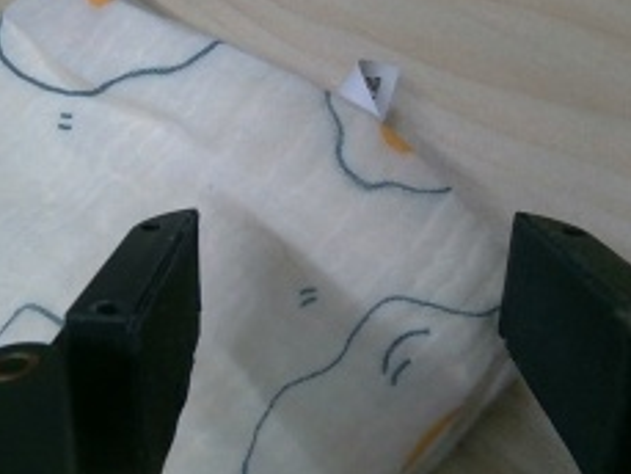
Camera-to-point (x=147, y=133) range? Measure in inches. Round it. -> ~5 in
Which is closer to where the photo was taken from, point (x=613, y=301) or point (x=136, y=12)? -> Point (x=613, y=301)
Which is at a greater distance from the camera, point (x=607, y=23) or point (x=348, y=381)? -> Point (x=607, y=23)
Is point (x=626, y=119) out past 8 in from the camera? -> No
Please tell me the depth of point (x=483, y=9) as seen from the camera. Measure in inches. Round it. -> ~6 in
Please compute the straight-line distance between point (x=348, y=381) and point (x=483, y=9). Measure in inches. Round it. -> ~4 in
